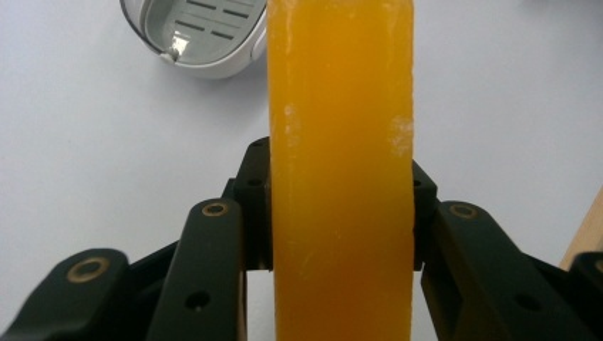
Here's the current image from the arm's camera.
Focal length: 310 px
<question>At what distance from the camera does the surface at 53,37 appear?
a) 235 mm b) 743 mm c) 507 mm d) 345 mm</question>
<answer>a</answer>
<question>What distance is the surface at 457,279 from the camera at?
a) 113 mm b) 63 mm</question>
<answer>b</answer>
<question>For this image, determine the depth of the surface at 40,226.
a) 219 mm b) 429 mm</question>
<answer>a</answer>
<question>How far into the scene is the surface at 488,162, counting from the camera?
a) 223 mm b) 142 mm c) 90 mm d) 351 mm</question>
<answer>a</answer>
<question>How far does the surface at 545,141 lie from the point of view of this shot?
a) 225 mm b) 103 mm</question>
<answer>a</answer>
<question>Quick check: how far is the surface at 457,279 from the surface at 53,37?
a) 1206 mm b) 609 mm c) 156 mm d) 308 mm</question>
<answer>d</answer>
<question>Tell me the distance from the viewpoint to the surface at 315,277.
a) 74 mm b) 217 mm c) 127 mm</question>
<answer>a</answer>
